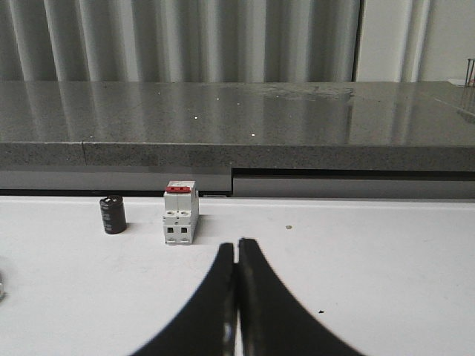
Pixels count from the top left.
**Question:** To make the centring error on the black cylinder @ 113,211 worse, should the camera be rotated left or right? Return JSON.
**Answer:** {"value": "right"}

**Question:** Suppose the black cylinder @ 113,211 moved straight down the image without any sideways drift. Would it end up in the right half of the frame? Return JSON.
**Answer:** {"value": "no"}

